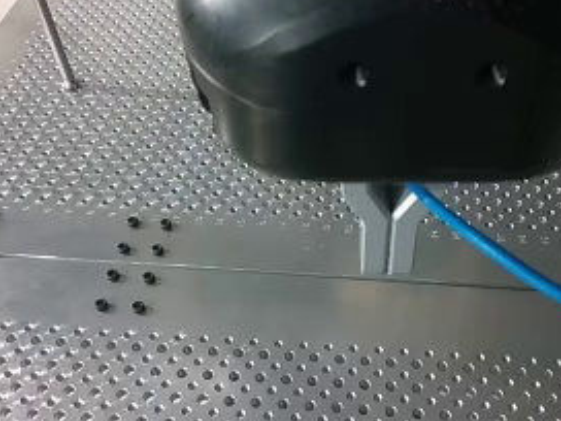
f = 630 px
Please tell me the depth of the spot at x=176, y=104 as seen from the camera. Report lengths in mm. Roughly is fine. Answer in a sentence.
The distance from the camera to the spot at x=176, y=104 is 707 mm.
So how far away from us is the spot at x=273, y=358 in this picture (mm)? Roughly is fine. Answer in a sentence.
From where the picture was taken, the spot at x=273, y=358 is about 489 mm away.
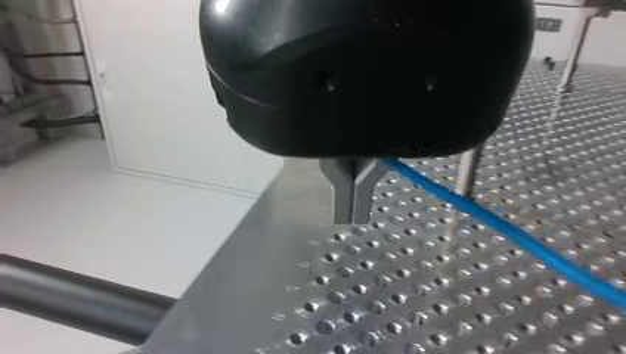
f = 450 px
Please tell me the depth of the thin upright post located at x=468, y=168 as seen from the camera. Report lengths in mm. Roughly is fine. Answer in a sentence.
The distance from the camera to the thin upright post located at x=468, y=168 is 293 mm.
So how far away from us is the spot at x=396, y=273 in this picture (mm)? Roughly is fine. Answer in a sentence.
From where the picture was taken, the spot at x=396, y=273 is about 241 mm away.
